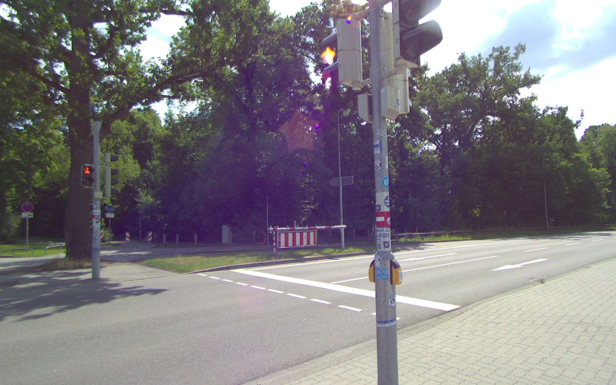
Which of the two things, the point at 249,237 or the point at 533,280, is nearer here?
the point at 533,280

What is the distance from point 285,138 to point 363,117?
75.6ft

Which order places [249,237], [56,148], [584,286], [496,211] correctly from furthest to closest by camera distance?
1. [496,211]
2. [56,148]
3. [249,237]
4. [584,286]

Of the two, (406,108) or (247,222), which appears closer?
(406,108)

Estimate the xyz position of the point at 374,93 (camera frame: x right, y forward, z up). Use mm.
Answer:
(525, 3044, 757)

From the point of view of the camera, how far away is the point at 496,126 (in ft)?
182

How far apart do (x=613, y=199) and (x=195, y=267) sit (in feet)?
280

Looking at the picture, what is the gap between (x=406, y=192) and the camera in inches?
1645

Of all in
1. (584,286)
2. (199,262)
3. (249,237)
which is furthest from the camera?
(249,237)

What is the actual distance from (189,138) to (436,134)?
125 ft

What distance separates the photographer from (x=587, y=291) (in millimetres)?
7171

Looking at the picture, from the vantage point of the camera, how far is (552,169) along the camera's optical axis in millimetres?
42321

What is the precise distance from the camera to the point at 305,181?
29299 mm

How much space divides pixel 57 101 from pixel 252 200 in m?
15.4

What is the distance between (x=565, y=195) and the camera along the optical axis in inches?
2188

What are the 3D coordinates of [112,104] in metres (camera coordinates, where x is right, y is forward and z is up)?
(-7.18, 13.51, 3.10)

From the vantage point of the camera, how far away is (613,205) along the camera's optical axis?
241ft

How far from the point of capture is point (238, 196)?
1141 inches

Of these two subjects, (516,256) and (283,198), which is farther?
(283,198)

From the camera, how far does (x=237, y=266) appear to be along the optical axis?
1164 centimetres

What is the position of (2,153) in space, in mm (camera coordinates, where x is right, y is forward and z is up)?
(-33075, 39252, 4104)

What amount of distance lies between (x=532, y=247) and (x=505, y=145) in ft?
126

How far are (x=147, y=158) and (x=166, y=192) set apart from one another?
697 inches
